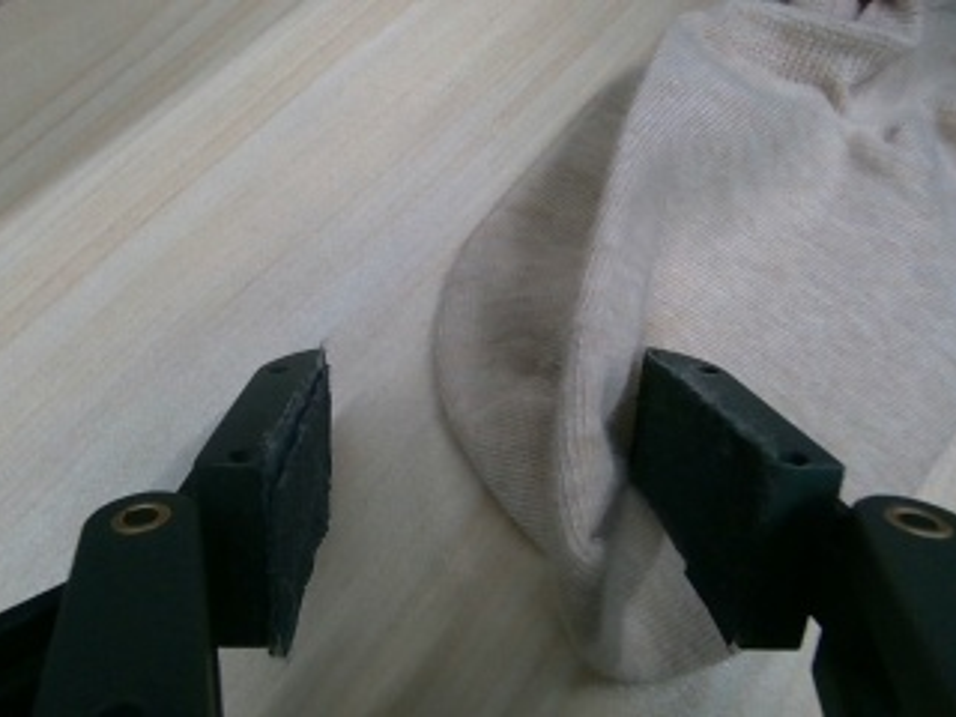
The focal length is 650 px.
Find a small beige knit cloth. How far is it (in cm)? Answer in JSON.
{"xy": [778, 216], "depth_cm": 11.8}
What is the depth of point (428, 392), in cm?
11.9
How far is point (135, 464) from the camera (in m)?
0.11
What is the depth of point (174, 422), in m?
0.11
